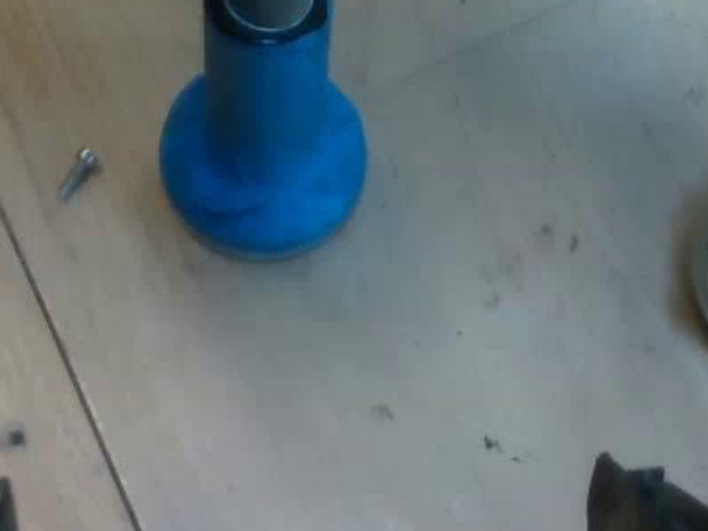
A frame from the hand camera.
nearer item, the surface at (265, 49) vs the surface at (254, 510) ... the surface at (265, 49)
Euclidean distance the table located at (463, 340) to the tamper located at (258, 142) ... 2.7 in
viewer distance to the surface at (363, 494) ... 9.5 in
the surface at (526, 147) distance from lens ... 11.2 in
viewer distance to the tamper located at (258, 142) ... 9.2 in
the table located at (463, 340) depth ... 10.2 in
